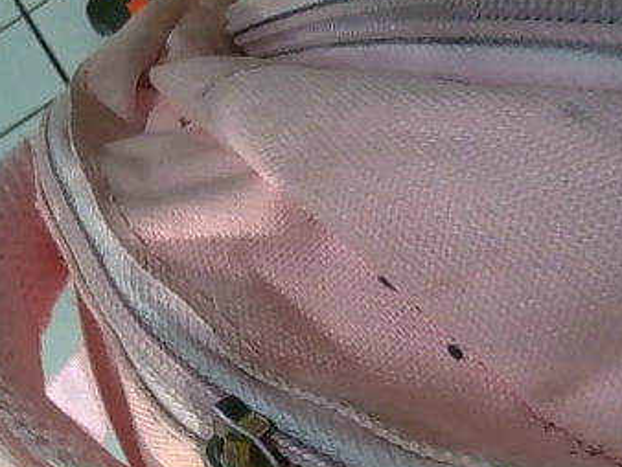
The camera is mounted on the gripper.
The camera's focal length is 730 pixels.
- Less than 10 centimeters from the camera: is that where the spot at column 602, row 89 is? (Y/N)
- Y
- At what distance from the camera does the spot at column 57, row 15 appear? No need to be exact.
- 45 centimeters
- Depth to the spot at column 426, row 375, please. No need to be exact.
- 9 centimeters
